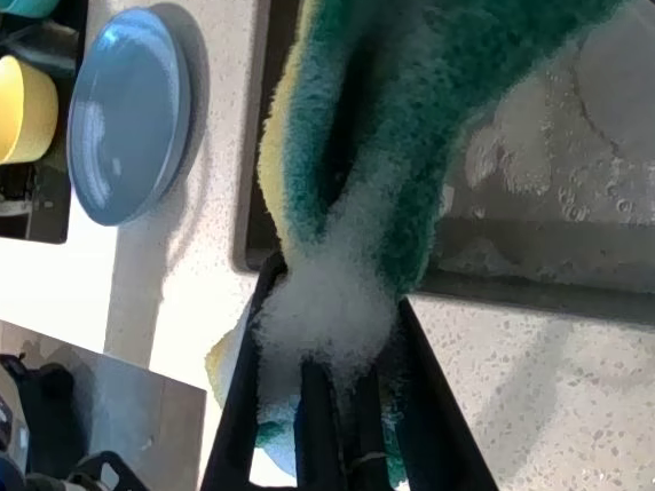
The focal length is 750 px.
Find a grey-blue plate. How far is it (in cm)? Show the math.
Position in the image: (126, 117)
Edges: (124, 222), (136, 7)
Span in pixels = √((136 - 124)² + (222 - 7)²) = 215 px
Actual span ≈ 19.9 cm
Distance = focal length × actual span / span in pixels = 750 × 19.9 / 215 = 69.4 cm
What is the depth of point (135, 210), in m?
0.679
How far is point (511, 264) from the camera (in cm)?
64.4
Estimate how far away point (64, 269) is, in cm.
82.4
